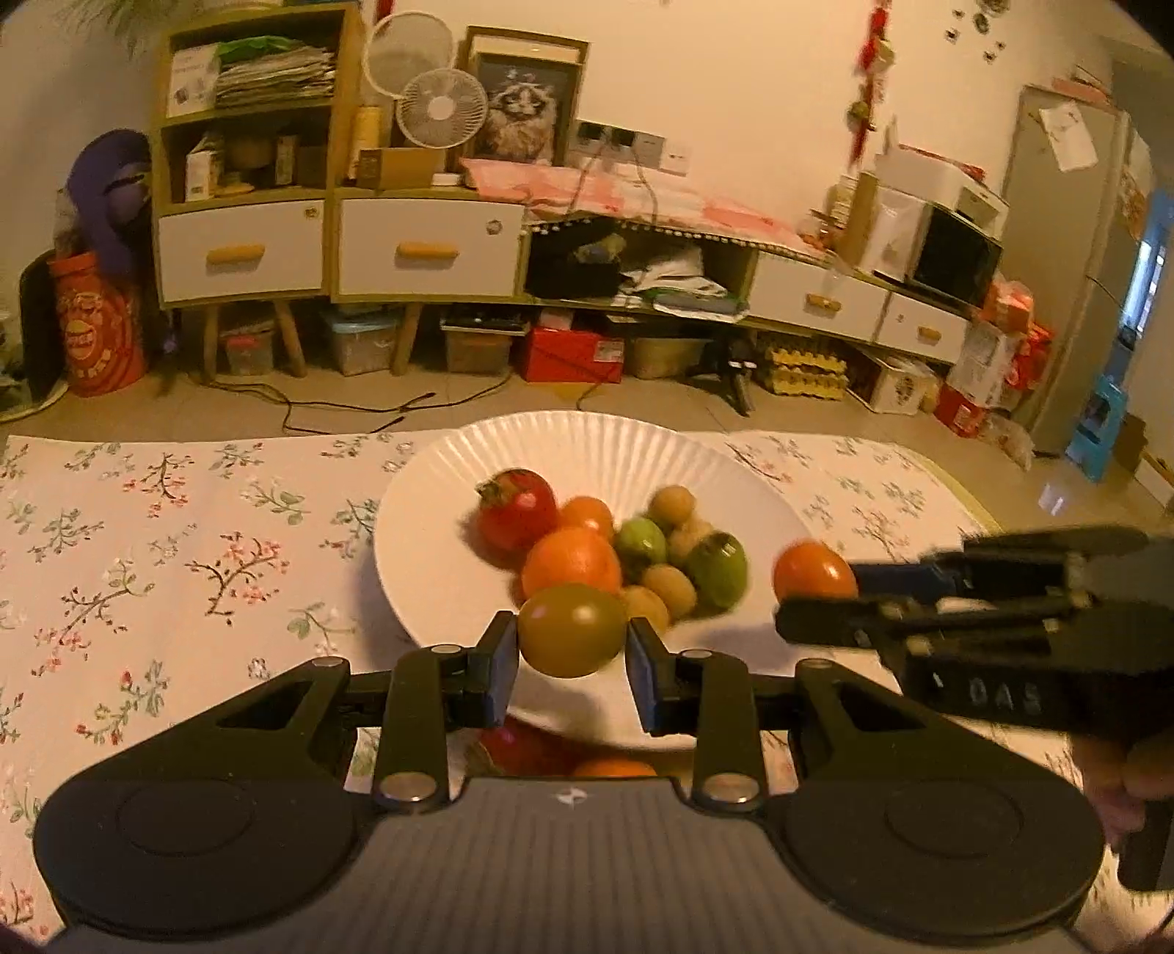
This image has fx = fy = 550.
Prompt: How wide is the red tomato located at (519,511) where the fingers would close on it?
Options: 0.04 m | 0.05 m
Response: 0.04 m

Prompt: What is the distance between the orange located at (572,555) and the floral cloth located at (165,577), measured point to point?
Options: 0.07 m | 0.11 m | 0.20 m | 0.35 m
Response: 0.20 m

